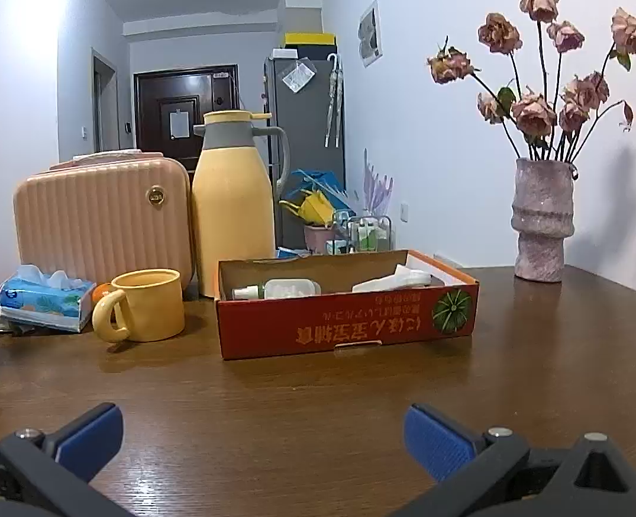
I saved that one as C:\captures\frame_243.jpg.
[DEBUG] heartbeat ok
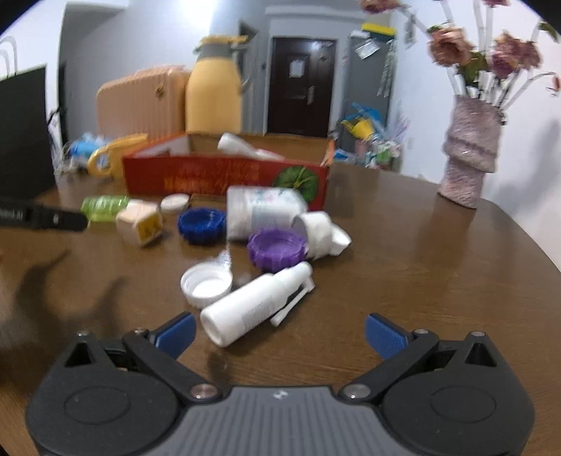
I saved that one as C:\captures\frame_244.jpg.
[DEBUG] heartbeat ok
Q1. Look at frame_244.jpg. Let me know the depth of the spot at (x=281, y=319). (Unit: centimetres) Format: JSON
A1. {"estimate_cm": 18.6}

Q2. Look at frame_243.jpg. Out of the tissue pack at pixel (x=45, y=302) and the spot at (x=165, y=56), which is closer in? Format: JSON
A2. {"estimate": "tissue pack at pixel (x=45, y=302)"}

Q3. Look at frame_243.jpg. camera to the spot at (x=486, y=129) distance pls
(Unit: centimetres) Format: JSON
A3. {"estimate_cm": 137.4}

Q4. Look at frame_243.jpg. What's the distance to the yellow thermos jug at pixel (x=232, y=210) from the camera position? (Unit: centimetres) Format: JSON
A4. {"estimate_cm": 69.5}

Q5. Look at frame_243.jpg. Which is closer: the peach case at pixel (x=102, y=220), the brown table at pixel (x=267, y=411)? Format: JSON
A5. {"estimate": "brown table"}

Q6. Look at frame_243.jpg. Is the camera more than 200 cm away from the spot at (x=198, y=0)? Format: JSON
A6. {"estimate": true}

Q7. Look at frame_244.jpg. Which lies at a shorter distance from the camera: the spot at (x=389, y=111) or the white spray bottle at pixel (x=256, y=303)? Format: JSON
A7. {"estimate": "white spray bottle at pixel (x=256, y=303)"}

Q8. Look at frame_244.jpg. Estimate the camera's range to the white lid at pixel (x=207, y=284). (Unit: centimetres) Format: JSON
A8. {"estimate_cm": 19.8}

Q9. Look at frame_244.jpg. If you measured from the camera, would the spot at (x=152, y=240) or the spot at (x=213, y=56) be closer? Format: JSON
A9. {"estimate": "spot at (x=152, y=240)"}

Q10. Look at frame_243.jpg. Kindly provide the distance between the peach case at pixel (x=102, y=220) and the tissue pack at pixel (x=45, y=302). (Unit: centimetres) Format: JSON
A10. {"estimate_cm": 16.9}

